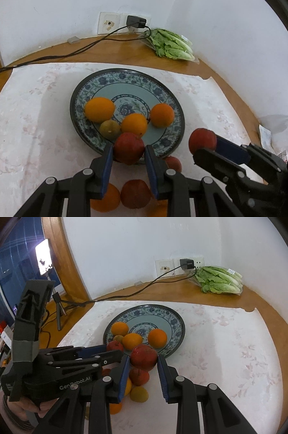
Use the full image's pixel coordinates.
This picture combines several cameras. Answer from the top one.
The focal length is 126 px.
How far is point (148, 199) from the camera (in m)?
0.104
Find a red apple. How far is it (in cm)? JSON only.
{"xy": [129, 148], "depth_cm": 11.1}
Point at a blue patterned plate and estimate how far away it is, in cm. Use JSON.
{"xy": [161, 90], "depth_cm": 22.8}
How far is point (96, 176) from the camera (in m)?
0.075
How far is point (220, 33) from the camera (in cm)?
36.2
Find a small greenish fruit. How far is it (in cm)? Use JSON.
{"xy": [109, 129], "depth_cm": 14.2}
